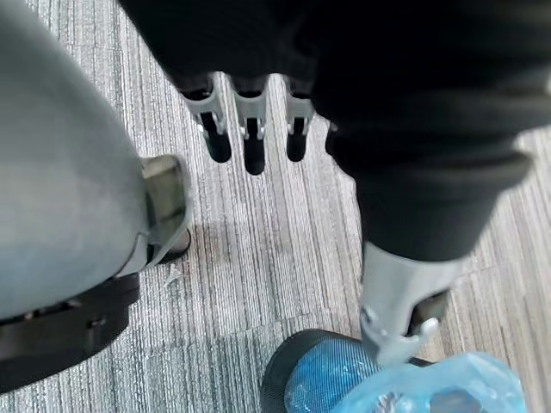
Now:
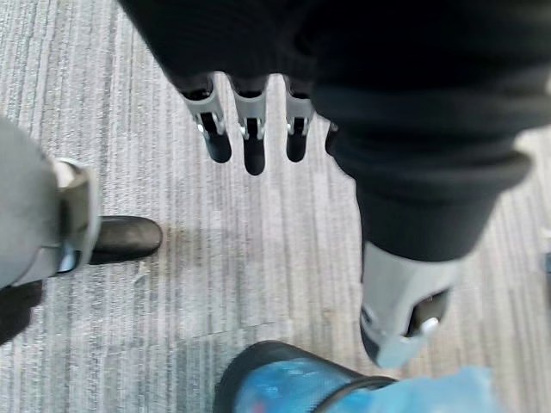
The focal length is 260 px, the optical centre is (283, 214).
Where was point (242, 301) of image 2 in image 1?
[276, 294]
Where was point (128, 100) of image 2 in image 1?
[140, 97]
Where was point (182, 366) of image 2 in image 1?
[224, 362]
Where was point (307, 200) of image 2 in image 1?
[332, 185]
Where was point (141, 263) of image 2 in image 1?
[172, 266]
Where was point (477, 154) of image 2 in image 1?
on the gripper
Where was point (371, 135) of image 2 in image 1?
on the gripper
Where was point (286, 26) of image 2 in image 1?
on the gripper
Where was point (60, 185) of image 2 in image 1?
moved
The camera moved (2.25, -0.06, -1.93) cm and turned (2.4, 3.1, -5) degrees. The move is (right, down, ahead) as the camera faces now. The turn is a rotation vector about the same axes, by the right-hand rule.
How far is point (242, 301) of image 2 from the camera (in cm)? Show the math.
Match in image 1: (276, 294)
Lens distortion: small
Corrected for the turn = (276, 294) rotated by (-2.4, -3.1, 5) degrees = (254, 305)
Disparity in x = 254 - 242 = 12 px
Pixels from centre = 254 - 283 = -29 px
Depth = (focal length × move right - pixels from centre × move ahead) / disparity = (260 × 2.25 - (-29) × (-1.93)) / 12 = (585 - 55.97) / 12 = 529.03 / 12 = 44.1 cm
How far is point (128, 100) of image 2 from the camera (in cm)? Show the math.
Match in image 1: (140, 97)
Lens distortion: small
Corrected for the turn = (140, 97) rotated by (-2.4, -3.1, 5) degrees = (135, 94)
Disparity in x = 135 - 128 = 7 px, too small to triangulate
Estimated depth ≈ 42.5 cm
